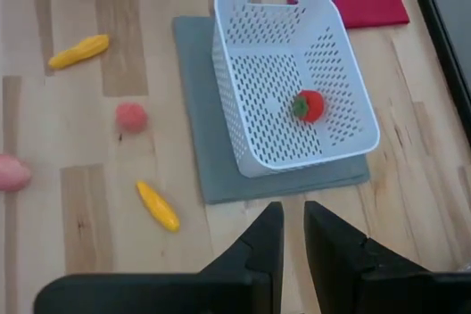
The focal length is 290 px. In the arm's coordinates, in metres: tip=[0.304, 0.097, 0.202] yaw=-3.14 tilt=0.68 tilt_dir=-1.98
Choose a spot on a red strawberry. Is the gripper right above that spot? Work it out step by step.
Red strawberry: at (309, 105)
Going straight down, the gripper lands at: (211, 228)
Gap right in the image ≈ 0.105 m
Gap up in the image ≈ 0.147 m
Image right, in the arm's axes = (cos(yaw), sin(yaw)) = (cos(-3.14), sin(-3.14)) = (-1.000, -0.002)
Image up, in the arm's axes = (-sin(yaw), cos(yaw)) = (0.002, -1.000)
Move = gap right * image right + gap up * image up = 0.105 * (-1.000, -0.002) + 0.147 * (0.002, -1.000) = (-0.105, -0.147) m
Goal = tip + move = (0.304, 0.097) + (-0.105, -0.147) = (0.199, -0.050) m
Distance to move = sqrt((-0.105)^2 + (-0.147)^2) = 0.181 m
Lined up (within 0.02 m)? 0.181 >= 0.02, so no
